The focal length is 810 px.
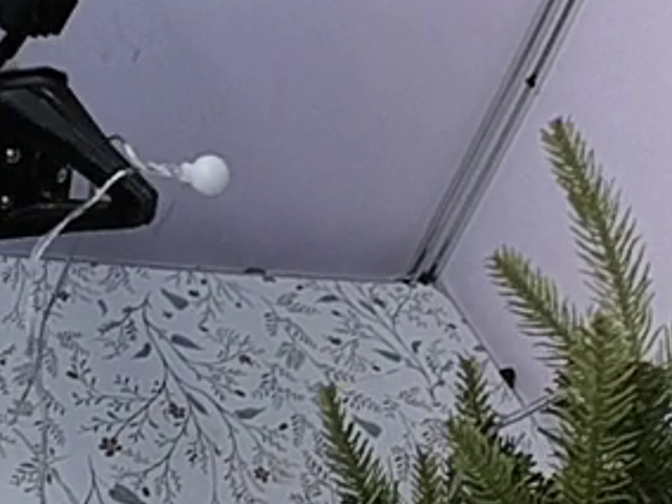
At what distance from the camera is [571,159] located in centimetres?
27.5

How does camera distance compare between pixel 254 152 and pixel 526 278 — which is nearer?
pixel 526 278

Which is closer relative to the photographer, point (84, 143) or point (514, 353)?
point (84, 143)

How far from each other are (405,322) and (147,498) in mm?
406

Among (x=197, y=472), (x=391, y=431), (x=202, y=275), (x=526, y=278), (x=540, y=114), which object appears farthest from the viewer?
(x=540, y=114)

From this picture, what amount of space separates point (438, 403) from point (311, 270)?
0.874ft

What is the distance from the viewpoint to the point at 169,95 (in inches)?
30.56

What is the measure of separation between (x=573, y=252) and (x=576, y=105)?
0.16m

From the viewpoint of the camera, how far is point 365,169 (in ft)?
3.04

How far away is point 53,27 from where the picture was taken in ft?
1.06

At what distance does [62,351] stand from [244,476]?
0.19 m

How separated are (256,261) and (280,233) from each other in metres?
0.05

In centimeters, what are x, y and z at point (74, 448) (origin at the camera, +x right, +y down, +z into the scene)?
(-20.2, 15.5, 59.7)

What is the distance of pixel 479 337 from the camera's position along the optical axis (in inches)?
37.76

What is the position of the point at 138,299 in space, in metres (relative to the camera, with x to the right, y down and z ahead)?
(-0.192, 0.047, 0.772)

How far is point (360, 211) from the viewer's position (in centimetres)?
96.7

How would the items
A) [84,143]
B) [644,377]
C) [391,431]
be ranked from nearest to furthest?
[644,377] → [84,143] → [391,431]

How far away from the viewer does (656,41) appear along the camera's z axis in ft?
2.49

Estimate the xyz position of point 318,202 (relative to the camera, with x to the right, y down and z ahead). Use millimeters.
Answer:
(-21, -58, 934)

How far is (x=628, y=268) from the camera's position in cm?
28.0

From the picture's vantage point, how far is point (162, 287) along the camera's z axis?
0.80 metres

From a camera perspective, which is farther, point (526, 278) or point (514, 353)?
point (514, 353)

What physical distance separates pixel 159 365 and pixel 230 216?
0.791 ft
